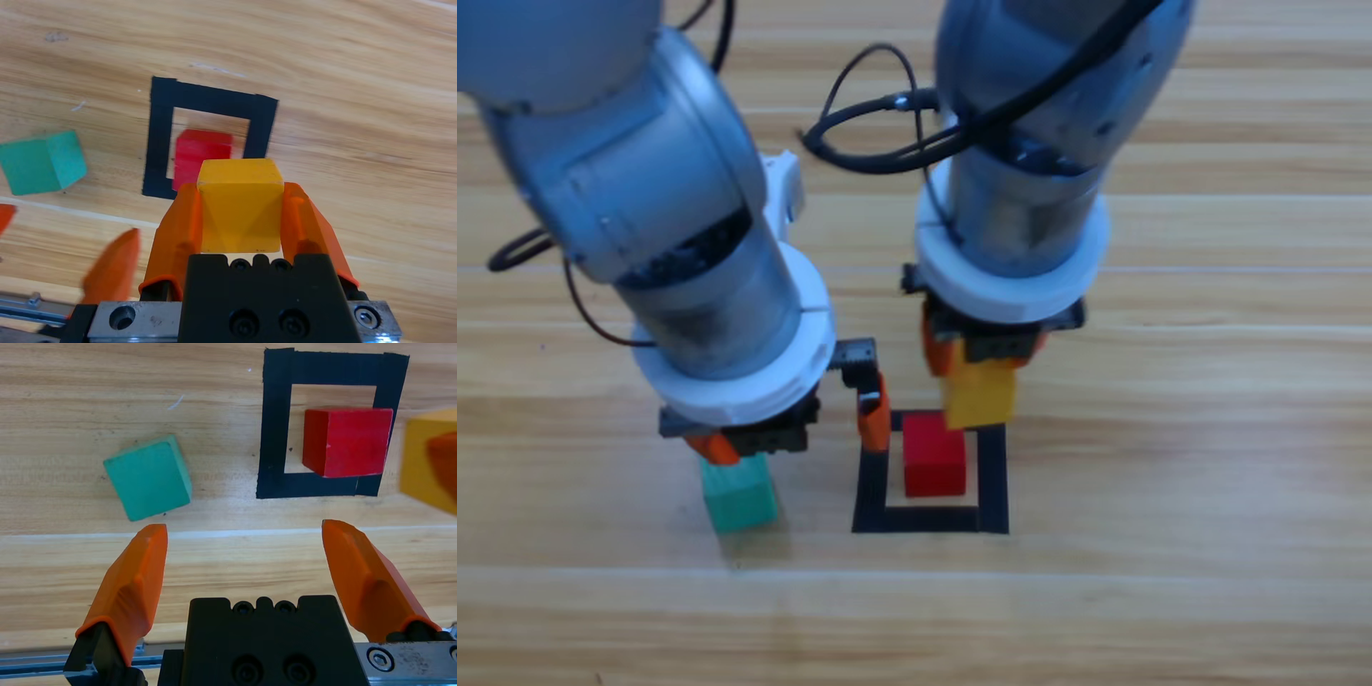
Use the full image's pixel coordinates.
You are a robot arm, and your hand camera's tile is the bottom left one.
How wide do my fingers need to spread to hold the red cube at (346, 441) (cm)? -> 5.3
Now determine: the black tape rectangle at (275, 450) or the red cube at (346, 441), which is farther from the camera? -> black tape rectangle
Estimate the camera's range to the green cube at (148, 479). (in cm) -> 16.5
